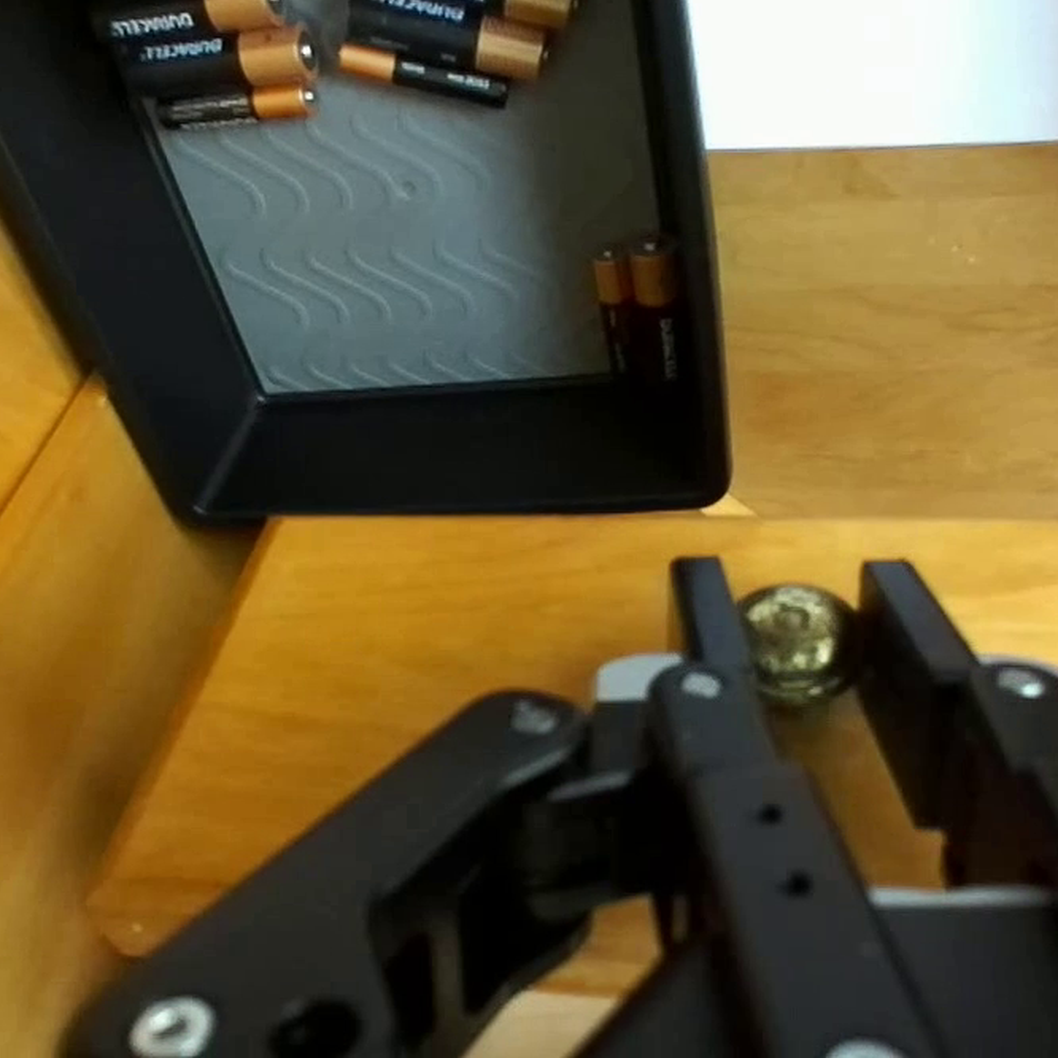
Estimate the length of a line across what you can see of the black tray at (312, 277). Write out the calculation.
True size ~ 17.6 cm
Edge pixels: (8, 222), (707, 204)
Apparent size = sqrt((707 - 8)**2 + (222 - 204)**2) = 699 px
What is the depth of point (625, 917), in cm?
15.3
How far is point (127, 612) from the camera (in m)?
0.337
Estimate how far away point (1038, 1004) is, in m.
0.085
